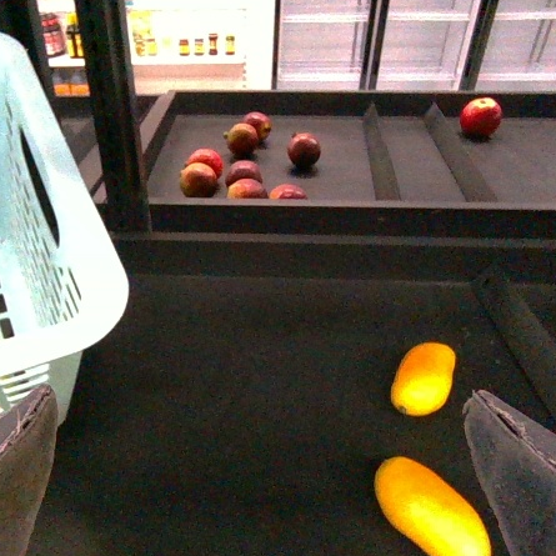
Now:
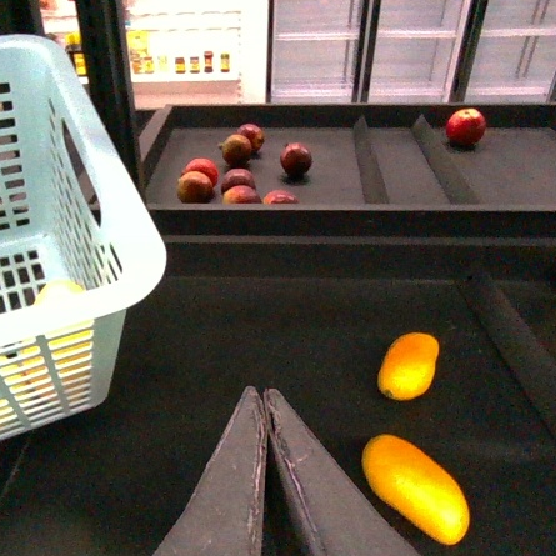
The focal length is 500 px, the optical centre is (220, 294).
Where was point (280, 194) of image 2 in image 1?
[288, 188]
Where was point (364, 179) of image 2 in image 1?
[374, 172]
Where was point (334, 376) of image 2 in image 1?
[343, 388]
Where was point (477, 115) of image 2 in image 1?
[494, 104]
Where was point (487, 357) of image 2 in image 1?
[506, 369]
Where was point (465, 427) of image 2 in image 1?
hidden
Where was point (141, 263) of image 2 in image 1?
moved
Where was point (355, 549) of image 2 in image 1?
on the gripper
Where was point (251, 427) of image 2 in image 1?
on the gripper
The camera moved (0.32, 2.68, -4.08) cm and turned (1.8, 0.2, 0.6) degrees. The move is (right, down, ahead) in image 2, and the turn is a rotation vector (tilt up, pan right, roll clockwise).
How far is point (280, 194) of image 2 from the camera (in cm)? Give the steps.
In image 1: (288, 188)
Lens distortion: small
With the camera's turn undone = (288, 188) rotated by (-1.8, -0.2, -0.6) degrees = (285, 204)
Shift in y = 204 - 194 = 10 px
Pixels from centre = 204 - 294 = -90 px
Depth = (focal length * move down - pixels from centre * move ahead) / shift = (500 * 2.68 - (-90) * (-4.08)) / 10 = (1340 - 367.2) / 10 = 972.8 / 10 = 97.3 cm
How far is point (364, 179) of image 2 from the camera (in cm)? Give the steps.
In image 1: (374, 172)
Lens distortion: small
With the camera's turn undone = (374, 172) rotated by (-1.8, -0.2, -0.6) degrees = (370, 187)
Shift in y = 187 - 179 = 8 px, too small to triangulate
Estimated depth ≈ 111.6 cm
